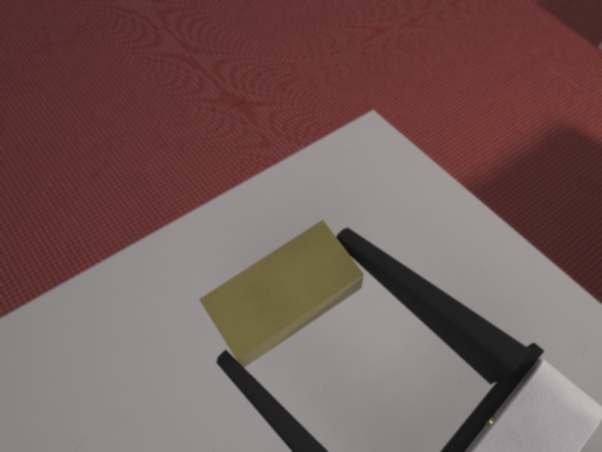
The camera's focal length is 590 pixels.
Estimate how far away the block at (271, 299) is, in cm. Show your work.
Physical span ≈ 7.0 cm
Endpoints: (220, 334), (345, 250)
Span in pixels = √((345 − 220)² + (334 − 250)²) = 151 px
Distance from the camera = focal length × physical span ÷ span in pixels = 590 × 7.0 ÷ 151 = 27.4 cm
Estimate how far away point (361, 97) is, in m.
1.838
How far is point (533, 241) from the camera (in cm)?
153.4
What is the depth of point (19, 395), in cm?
40.2
